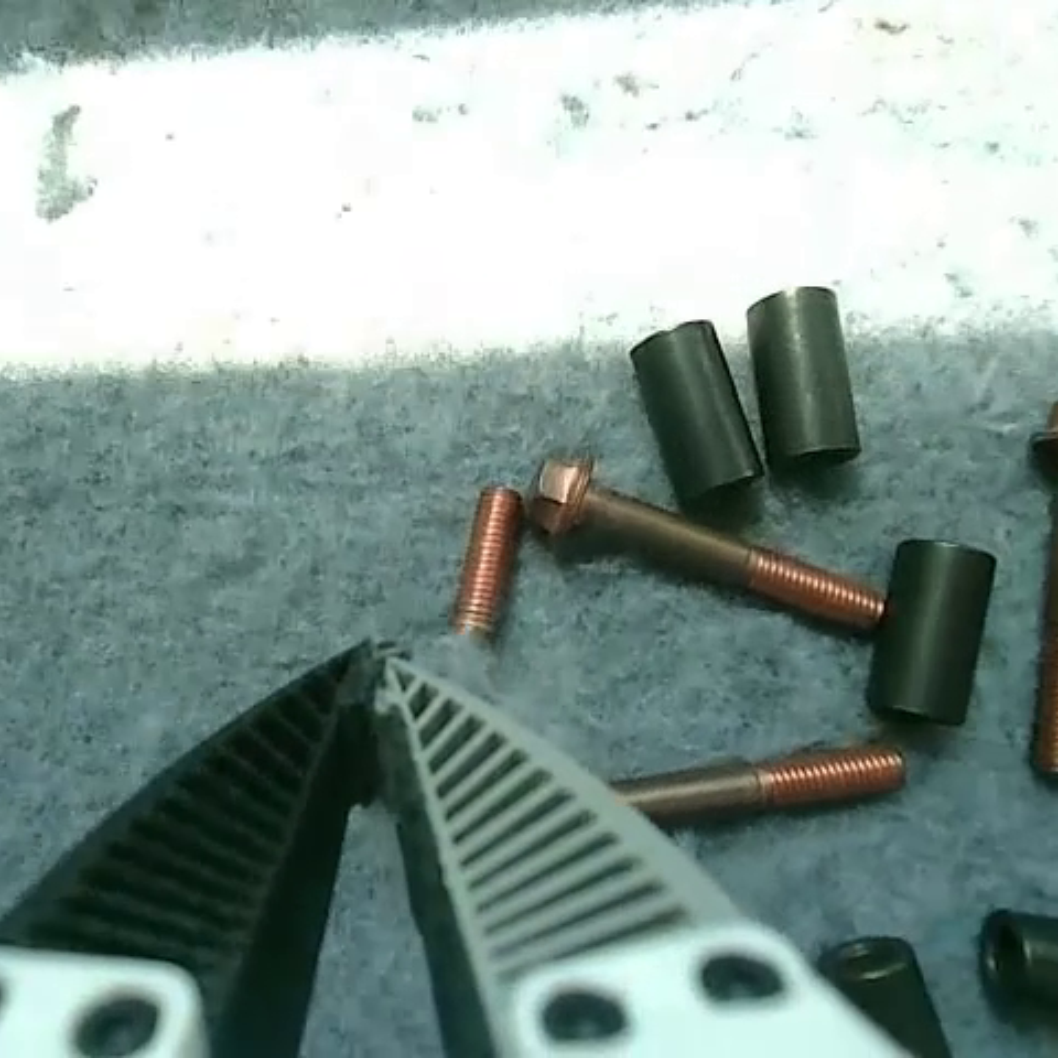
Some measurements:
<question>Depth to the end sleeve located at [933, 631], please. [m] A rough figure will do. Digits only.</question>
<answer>0.19</answer>
